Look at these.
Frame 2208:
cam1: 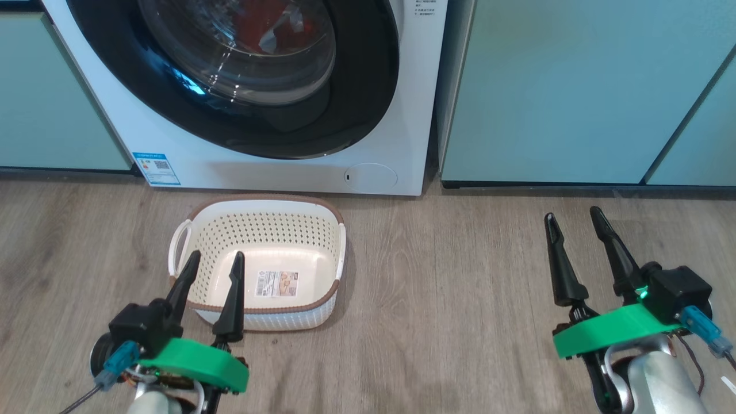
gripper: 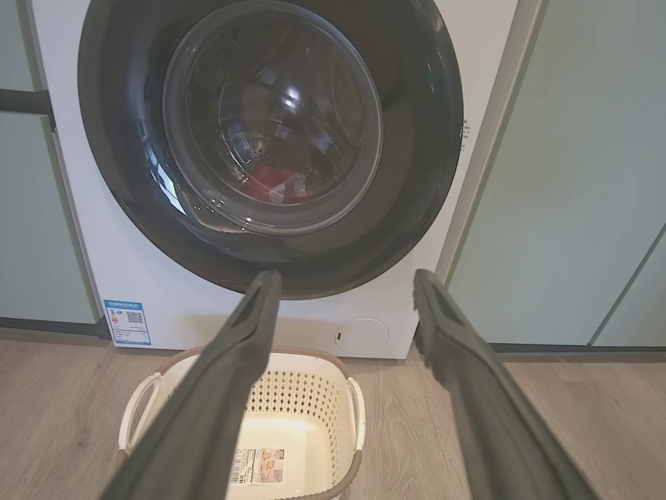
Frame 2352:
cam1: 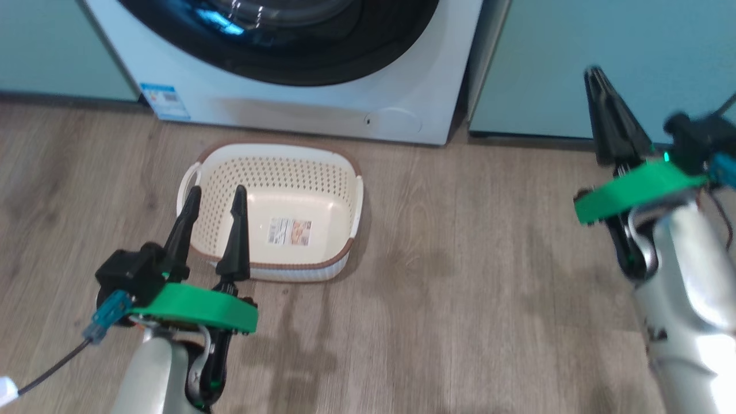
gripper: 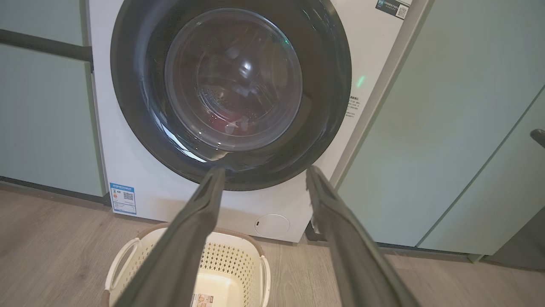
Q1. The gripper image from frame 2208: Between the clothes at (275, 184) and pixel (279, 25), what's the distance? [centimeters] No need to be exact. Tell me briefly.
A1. approx 22 centimeters

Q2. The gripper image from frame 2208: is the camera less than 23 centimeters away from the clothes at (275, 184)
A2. No

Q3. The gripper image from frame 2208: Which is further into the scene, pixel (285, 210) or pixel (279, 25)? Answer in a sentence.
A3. The more distant is pixel (285, 210).

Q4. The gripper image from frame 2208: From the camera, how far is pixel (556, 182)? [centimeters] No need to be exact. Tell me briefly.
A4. 54 centimeters or so.

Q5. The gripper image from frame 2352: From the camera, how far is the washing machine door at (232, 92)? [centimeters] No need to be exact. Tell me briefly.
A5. About 49 centimeters.

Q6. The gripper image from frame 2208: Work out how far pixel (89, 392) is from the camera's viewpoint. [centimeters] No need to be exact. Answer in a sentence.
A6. I'd say 66 centimeters.

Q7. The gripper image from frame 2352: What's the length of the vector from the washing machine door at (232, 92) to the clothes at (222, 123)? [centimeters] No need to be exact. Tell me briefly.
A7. Just about 8 centimeters.

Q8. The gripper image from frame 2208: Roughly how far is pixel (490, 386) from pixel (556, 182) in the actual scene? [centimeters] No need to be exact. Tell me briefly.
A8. Close to 61 centimeters.

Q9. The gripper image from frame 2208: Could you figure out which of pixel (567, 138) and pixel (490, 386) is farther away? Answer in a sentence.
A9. It would be pixel (567, 138).

